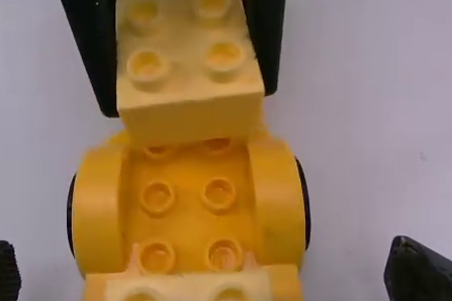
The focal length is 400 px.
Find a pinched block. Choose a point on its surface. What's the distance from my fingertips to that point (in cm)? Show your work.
Where the fingertips would meet: at (200, 261), depth ≈ 9.5 cm
Pinched block: at (187, 40), depth ≈ 9.3 cm
Ahead = object depth − fingertip depth = 9.3 − 9.5 = -0.2 cm
Right of the fingertips ≈ -0.3 cm
Down from the fingertips ≈ -5.2 cm
Total distance = √(ahead² + right² + down²) = √((-0.2)² + (-0.3)² + (-5.2)²) = 5.2 cm
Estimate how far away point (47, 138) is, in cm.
14.5
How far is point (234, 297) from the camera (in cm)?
7.4
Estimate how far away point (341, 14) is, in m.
0.178
